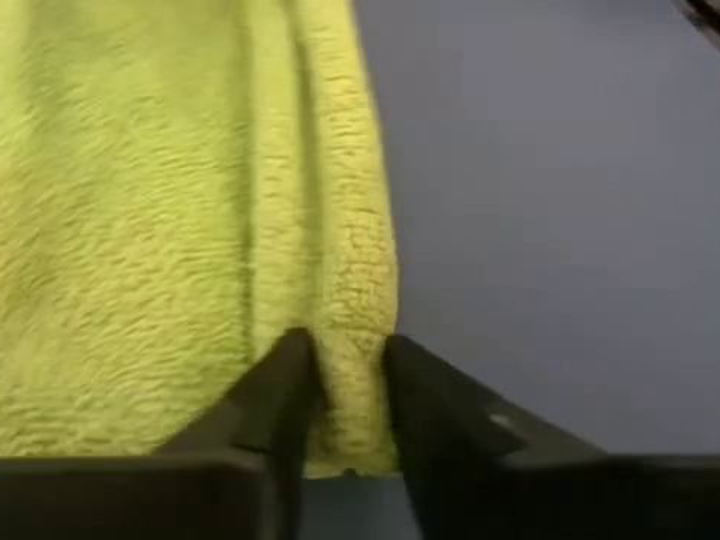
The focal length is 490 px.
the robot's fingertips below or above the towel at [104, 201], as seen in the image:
below
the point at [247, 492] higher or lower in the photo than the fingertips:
lower
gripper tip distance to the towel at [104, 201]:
0.07 m
